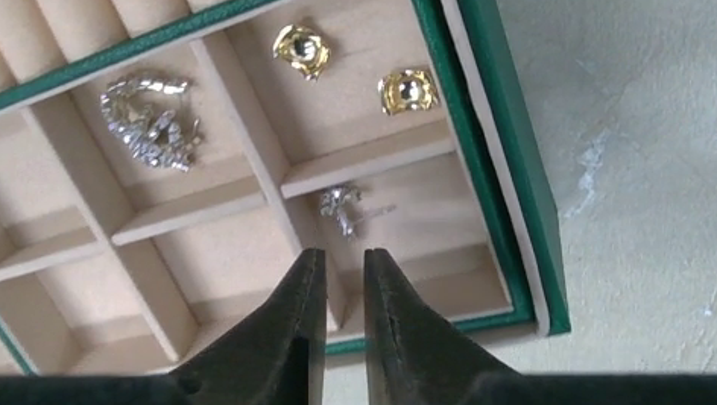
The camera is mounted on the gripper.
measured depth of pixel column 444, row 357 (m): 0.086
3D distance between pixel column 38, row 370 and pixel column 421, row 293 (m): 0.118
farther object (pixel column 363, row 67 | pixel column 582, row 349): pixel column 582, row 349
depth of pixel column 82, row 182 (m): 0.165
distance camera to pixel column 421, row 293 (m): 0.167
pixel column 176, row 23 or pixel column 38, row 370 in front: pixel column 176, row 23
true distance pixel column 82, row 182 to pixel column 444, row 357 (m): 0.116
